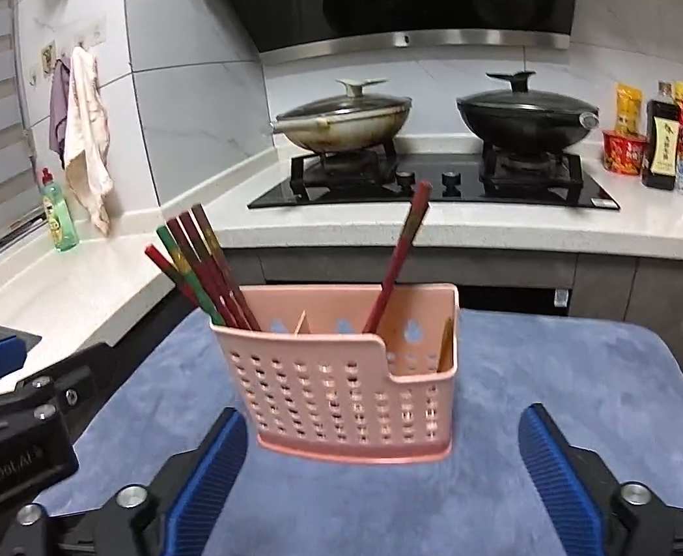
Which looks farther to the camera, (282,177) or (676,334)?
(282,177)

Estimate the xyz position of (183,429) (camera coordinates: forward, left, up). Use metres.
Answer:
(0.392, 0.175, -0.159)

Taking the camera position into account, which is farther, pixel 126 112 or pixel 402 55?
pixel 402 55

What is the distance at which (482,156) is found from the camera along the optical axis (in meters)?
1.014

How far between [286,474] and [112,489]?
0.626 ft

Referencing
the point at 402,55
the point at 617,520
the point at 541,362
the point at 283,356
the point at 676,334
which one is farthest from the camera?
the point at 402,55

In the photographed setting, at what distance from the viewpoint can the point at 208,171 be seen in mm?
969

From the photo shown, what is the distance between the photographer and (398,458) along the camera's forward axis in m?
0.330

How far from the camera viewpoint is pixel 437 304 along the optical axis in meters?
0.311

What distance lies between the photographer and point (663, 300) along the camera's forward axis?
0.580 meters

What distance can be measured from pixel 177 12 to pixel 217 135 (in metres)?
0.355

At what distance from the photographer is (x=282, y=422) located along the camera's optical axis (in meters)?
0.337

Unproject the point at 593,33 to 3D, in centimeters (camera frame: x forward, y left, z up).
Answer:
(82.3, -68.2, 71.7)

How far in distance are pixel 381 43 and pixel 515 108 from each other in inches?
20.04

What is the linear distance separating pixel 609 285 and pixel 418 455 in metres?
0.521

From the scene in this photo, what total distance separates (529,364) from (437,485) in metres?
0.190

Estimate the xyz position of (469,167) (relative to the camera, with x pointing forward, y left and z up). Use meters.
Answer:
(0.928, -0.306, 0.273)

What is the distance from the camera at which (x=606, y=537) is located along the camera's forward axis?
0.056 metres

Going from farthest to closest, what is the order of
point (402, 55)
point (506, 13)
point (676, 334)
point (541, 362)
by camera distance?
point (402, 55) → point (506, 13) → point (676, 334) → point (541, 362)

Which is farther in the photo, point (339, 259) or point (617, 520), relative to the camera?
point (339, 259)

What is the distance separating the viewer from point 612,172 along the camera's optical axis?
867mm

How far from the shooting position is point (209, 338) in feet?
1.770

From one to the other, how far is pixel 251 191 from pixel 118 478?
2.571 ft
